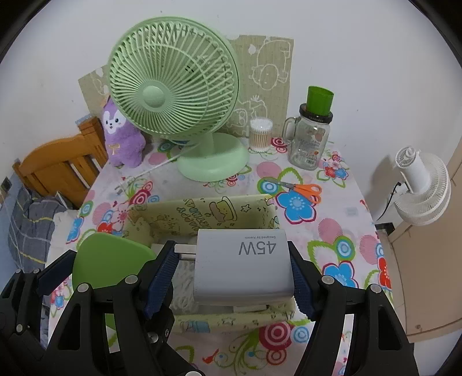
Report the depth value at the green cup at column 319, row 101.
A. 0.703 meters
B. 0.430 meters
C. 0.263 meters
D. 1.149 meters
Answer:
C. 0.263 meters
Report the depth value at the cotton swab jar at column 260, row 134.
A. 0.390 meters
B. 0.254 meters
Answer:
A. 0.390 meters
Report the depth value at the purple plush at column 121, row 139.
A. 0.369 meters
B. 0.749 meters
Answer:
A. 0.369 meters
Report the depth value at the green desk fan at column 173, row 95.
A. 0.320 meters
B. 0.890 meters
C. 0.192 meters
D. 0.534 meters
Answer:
C. 0.192 meters
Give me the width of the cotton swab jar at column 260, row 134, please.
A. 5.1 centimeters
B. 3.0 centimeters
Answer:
A. 5.1 centimeters
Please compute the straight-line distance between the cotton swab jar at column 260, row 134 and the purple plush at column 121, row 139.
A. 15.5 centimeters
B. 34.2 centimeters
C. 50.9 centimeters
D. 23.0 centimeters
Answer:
B. 34.2 centimeters
